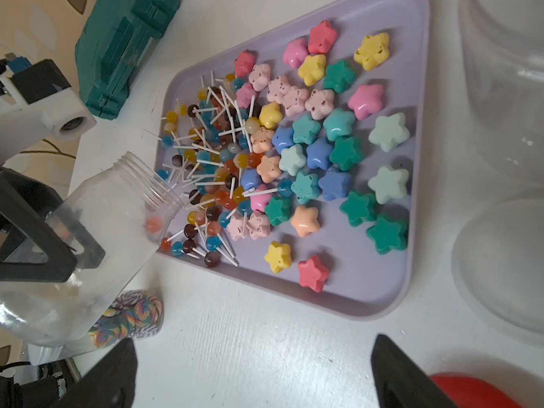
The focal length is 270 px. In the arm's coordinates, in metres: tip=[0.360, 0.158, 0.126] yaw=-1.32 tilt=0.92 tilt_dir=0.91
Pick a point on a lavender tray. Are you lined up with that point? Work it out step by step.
Lavender tray: pixel (360, 290)
Going straight down, the gripper lands at: (354, 312)
Error right in the picture ≈ 0.003 m
Error up in the picture ≈ 0.014 m
Picture right, in the arm's axes = (cos(yaw), sin(yaw)) = (cos(-1.32), sin(-1.32)) = (0.248, -0.969)
Picture up, in the arm's axes = (-sin(yaw), cos(yaw)) = (0.969, 0.248)
Move = error right * picture right + error up * picture up = 0.003 * (0.248, -0.969) + 0.014 * (0.969, 0.248) = (0.014, 0.001) m
New position = tip + move = (0.360, 0.158) + (0.014, 0.001) = (0.374, 0.159) m
Distance to move = sqrt(0.014^2 + 0.001^2) = 0.014 m
Lined up (within 0.02 m)? 0.014 < 0.02, so yes
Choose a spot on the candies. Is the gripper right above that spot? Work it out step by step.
Candies: pixel (269, 169)
Going straight down, the gripper lands at: (354, 312)
Error right in the picture ≈ -0.059 m
Error up in the picture ≈ 0.103 m
Picture right, in the arm's axes = (cos(yaw), sin(yaw)) = (cos(-1.32), sin(-1.32)) = (0.248, -0.969)
Picture up, in the arm's axes = (-sin(yaw), cos(yaw)) = (0.969, 0.248)
Move = error right * picture right + error up * picture up = -0.059 * (0.248, -0.969) + 0.103 * (0.969, 0.248) = (0.085, 0.083) m
New position = tip + move = (0.360, 0.158) + (0.085, 0.083) = (0.445, 0.241) m
Distance to move = sqrt(0.085^2 + 0.083^2) = 0.119 m
Lined up (within 0.02 m)? 0.119 >= 0.02, so no
